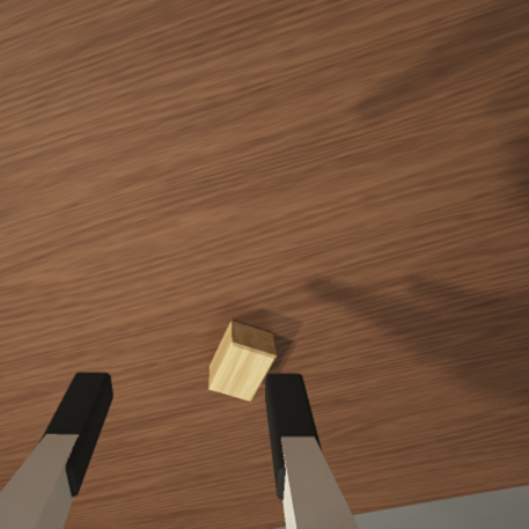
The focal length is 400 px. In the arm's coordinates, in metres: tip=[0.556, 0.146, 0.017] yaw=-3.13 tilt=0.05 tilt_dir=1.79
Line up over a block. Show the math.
Block: at (242, 361)
Where the gripper would land: (205, 223)
Gap right in the picture ≈ 0.019 m
Gap up in the picture ≈ -0.070 m
Picture right, in the arm's axes = (cos(yaw), sin(yaw)) = (cos(-3.13), sin(-3.13)) = (-1.000, -0.012)
Picture up, in the arm's axes = (-sin(yaw), cos(yaw)) = (0.012, -1.000)
Move = gap right * picture right + gap up * picture up = 0.019 * (-1.000, -0.012) + (-0.070) * (0.012, -1.000) = (-0.020, 0.070) m
Goal = tip + move = (0.556, 0.146) + (-0.020, 0.070) = (0.536, 0.216) m
Distance to move = sqrt((-0.020)^2 + 0.070^2) = 0.073 m
Lined up before moving (within 0.02 m)? 0.073 >= 0.02, so no
